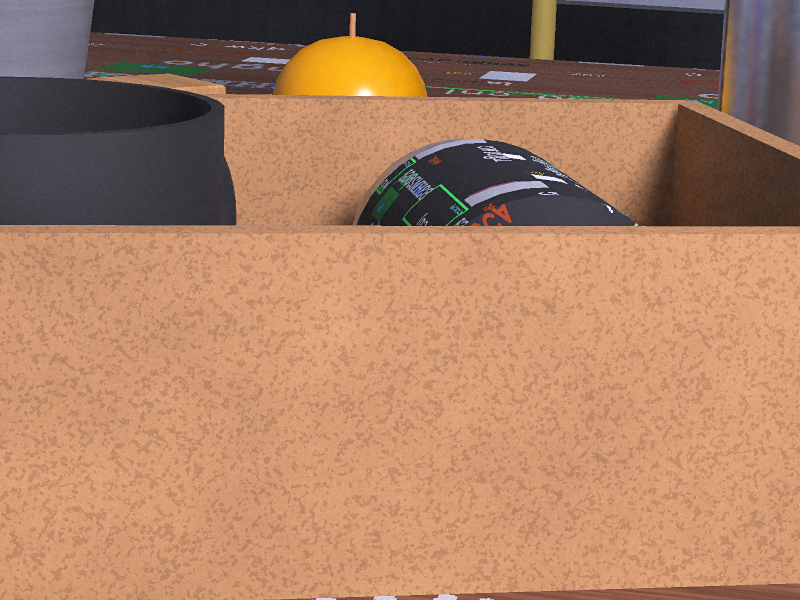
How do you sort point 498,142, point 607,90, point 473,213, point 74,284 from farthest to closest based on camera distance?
point 607,90
point 498,142
point 473,213
point 74,284

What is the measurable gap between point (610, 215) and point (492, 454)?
84 millimetres

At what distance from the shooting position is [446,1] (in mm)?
3587

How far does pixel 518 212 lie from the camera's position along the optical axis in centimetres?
47.0

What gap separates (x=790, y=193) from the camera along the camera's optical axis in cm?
51.8

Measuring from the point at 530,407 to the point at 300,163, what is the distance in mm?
194

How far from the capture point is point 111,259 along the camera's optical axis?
393 millimetres

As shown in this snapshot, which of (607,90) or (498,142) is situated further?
(607,90)

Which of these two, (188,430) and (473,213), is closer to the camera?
(188,430)

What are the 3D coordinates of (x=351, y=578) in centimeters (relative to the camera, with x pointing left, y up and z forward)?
(1.0, -5.6, 41.6)

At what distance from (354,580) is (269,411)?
1.58 inches

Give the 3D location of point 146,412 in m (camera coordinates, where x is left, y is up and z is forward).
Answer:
(0.049, -0.022, 0.401)

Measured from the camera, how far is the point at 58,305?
393mm

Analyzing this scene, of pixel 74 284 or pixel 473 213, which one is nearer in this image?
pixel 74 284

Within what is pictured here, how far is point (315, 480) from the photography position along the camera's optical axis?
41.0 cm

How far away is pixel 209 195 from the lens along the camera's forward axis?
17.57 inches

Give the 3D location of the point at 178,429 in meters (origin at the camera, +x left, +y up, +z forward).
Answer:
(0.043, -0.025, 0.403)

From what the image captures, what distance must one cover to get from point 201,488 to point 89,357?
35mm

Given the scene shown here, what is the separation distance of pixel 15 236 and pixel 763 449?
0.158 metres

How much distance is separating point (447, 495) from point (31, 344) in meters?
0.088

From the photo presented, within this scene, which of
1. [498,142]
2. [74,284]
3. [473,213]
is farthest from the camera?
[498,142]

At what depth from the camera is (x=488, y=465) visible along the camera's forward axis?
41.6cm

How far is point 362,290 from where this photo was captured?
1.322 ft
